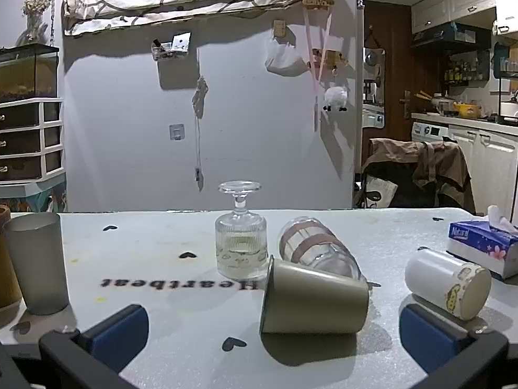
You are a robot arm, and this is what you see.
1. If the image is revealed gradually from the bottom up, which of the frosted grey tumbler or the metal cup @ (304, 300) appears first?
the metal cup
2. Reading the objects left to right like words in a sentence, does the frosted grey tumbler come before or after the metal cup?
before
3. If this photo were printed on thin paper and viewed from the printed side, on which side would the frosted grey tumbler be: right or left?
left
